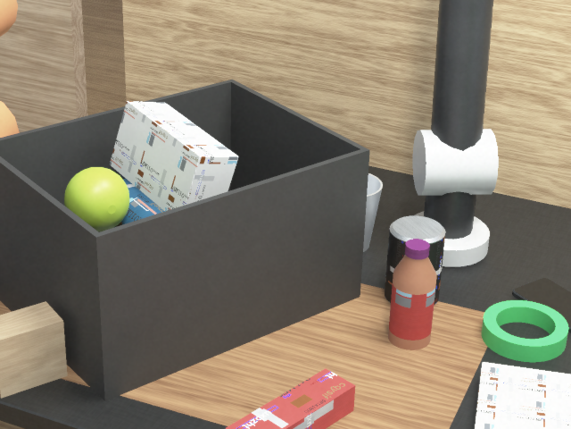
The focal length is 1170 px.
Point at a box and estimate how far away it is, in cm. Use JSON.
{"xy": [169, 155], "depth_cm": 146.4}
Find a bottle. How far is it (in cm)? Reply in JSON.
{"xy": [412, 298], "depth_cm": 145.8}
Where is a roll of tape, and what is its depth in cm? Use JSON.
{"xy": [523, 345], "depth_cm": 146.8}
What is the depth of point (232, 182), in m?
1.770
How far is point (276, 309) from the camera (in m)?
1.508
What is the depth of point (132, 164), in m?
1.522
